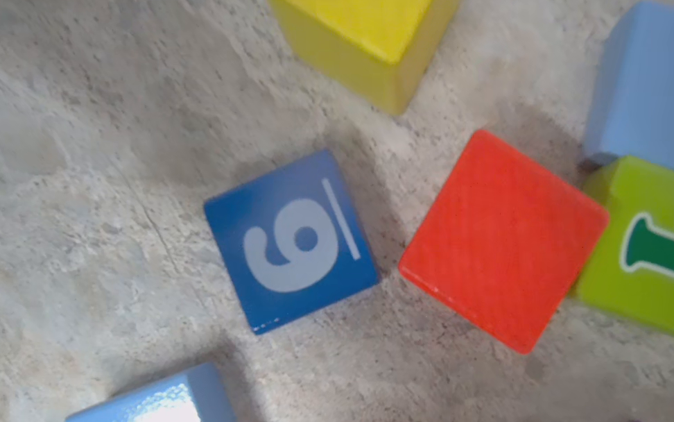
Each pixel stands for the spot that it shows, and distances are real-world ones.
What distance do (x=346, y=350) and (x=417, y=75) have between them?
65 mm

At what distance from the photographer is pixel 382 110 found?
0.405ft

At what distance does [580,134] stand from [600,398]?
0.06 m

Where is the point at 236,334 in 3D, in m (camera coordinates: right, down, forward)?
(-0.025, 0.031, 0.123)

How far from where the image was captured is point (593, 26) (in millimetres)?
117

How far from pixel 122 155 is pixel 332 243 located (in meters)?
0.07

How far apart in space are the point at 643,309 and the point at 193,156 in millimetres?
113

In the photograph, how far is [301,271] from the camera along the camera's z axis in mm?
104

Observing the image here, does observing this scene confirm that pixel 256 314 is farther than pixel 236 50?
No

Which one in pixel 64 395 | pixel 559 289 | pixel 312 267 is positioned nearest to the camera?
pixel 559 289

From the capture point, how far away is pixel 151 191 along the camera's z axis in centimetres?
13.2

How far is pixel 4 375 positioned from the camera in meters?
0.13

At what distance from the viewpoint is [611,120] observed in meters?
0.10

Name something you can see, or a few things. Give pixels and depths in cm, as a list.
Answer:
- plain red cube (502, 241): 8.6 cm

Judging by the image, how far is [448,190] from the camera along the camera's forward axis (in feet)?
0.29

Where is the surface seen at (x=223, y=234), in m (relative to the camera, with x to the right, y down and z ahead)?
(-0.024, 0.006, 0.107)

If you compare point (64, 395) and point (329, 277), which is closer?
point (329, 277)

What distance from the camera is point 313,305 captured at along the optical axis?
4.04 inches
